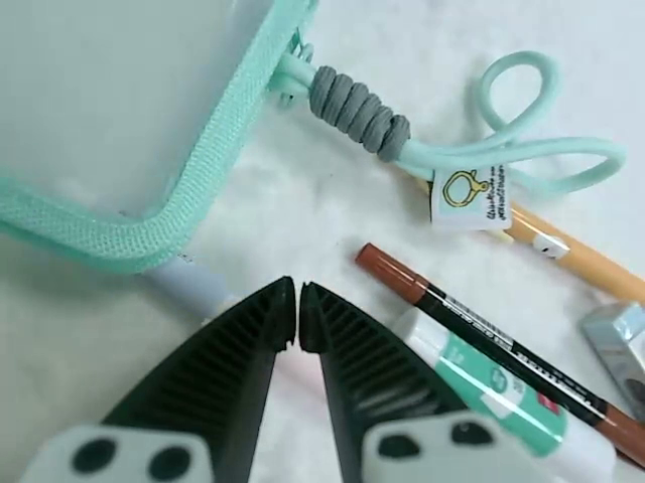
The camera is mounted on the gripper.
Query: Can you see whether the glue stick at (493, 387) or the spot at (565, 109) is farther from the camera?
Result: The spot at (565, 109)
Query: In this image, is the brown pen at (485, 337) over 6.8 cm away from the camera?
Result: Yep
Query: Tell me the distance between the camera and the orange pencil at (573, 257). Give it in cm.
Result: 17.6 cm
